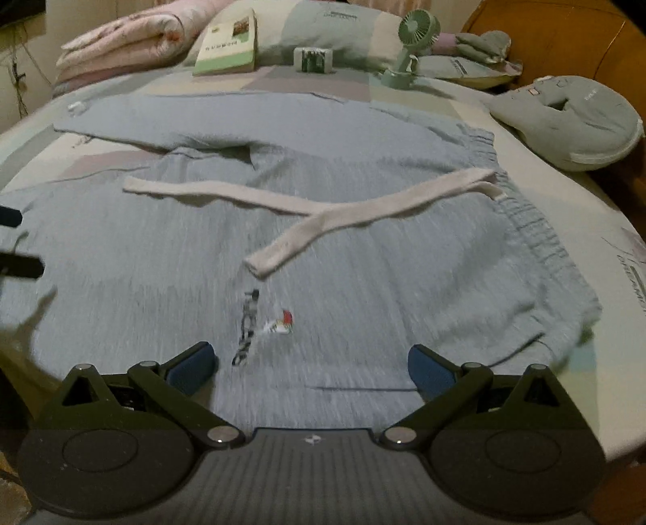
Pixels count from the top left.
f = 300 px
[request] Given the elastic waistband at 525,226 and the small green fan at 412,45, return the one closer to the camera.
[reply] the elastic waistband
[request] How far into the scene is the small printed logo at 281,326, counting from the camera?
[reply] 0.156 metres
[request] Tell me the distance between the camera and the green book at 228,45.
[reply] 0.613 metres
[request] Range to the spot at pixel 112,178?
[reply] 0.261 metres
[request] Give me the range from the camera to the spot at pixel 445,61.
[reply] 0.709 metres
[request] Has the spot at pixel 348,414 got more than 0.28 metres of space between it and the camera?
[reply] no
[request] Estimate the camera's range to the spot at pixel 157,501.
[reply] 0.036 metres
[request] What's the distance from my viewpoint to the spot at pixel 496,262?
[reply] 0.184 metres
